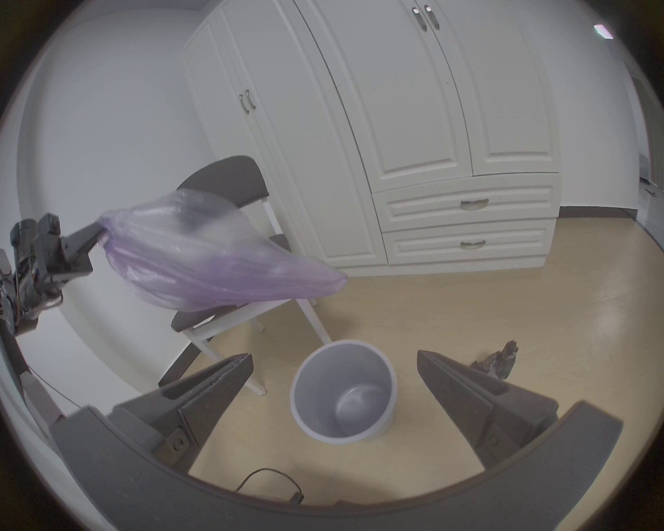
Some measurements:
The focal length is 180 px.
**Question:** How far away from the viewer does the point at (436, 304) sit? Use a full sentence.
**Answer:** By my estimate, the point at (436, 304) is 67.4 cm from the camera.

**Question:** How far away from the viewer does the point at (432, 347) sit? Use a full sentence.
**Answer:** By my estimate, the point at (432, 347) is 53.7 cm from the camera.

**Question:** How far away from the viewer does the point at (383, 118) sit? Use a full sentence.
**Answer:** By my estimate, the point at (383, 118) is 50.7 cm from the camera.

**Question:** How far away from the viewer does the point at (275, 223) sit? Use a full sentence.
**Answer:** By my estimate, the point at (275, 223) is 69.9 cm from the camera.

